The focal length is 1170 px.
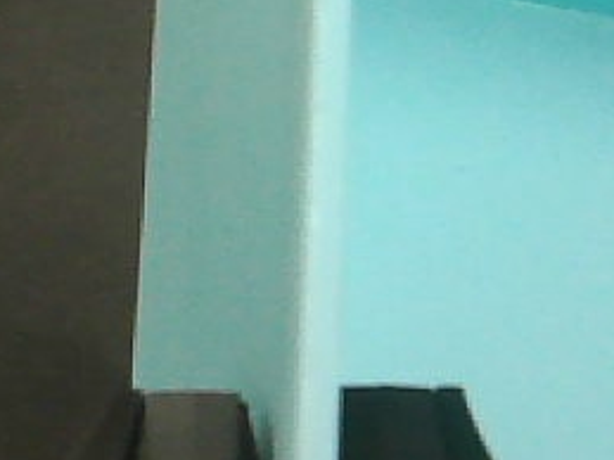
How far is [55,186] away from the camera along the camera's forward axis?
2.326 ft

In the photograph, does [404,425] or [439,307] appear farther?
[439,307]

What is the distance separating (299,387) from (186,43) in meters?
0.120

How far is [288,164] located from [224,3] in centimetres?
5.8

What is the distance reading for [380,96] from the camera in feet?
0.710

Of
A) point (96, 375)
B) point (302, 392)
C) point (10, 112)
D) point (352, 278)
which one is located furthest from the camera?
point (10, 112)

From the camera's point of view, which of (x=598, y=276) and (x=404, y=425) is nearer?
(x=404, y=425)

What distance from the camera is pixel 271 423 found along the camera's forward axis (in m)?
0.105

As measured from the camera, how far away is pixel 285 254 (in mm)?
117

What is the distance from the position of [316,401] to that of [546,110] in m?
0.145

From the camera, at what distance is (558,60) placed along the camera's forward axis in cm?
23.2

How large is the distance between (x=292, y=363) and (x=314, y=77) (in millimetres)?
30

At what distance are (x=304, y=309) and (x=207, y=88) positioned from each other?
85 mm

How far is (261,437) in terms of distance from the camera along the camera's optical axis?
10.6 centimetres

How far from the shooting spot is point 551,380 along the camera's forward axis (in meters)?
0.221

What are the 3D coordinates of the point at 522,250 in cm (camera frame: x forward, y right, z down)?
(22.1, 4.0, 0.4)

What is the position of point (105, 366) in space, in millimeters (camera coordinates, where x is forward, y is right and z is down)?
(618, -106, 71)

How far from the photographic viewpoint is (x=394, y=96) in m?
0.217

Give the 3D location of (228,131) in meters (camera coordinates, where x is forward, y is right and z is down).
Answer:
(0.161, -0.011, -0.014)

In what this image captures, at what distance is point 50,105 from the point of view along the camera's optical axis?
76.2 centimetres

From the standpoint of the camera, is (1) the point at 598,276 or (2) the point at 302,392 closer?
(2) the point at 302,392

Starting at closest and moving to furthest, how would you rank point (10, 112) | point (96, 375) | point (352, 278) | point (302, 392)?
point (302, 392) < point (352, 278) < point (96, 375) < point (10, 112)
